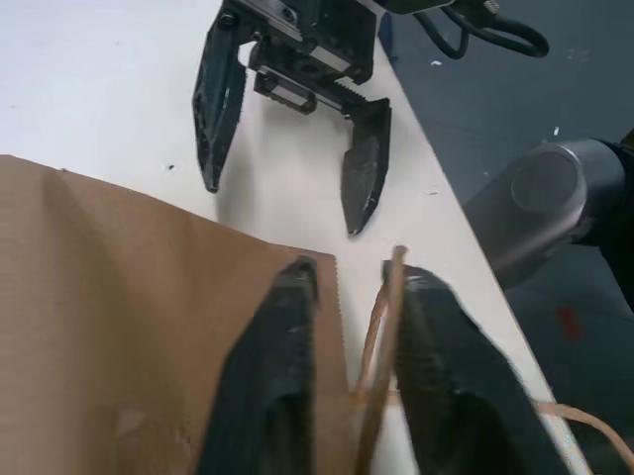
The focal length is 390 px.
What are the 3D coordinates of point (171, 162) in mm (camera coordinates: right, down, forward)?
(-96, -50, 253)

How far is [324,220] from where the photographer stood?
21.7cm

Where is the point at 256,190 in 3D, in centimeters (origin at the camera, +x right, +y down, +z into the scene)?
(-3.8, -2.9, 23.4)

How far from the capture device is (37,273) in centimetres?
8.3

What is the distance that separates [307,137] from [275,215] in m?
0.061

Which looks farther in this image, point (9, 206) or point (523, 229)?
point (523, 229)

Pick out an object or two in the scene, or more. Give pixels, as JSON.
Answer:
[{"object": "cord strand", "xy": [375, 322]}]

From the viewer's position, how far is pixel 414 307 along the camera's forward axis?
77mm

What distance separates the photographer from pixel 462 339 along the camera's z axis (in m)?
0.069

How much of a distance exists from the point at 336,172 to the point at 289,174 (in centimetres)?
2.8

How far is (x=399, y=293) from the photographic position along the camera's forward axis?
3.23 inches

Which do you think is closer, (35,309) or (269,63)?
(35,309)

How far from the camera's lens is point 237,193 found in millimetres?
234

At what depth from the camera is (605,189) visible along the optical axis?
0.319 m

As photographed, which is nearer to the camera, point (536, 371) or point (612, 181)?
point (536, 371)

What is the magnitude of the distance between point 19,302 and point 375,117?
17.9 centimetres

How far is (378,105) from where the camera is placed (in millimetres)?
209
